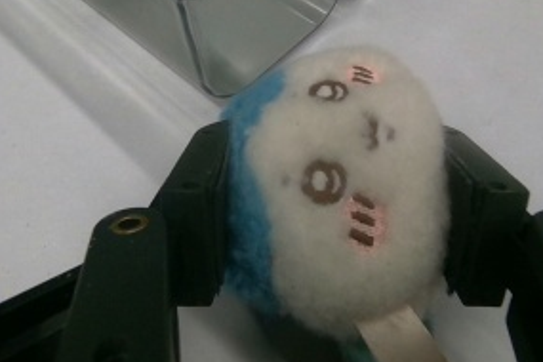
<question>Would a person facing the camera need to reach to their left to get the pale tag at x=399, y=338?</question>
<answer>yes</answer>
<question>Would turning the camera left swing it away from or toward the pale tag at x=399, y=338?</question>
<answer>away from</answer>
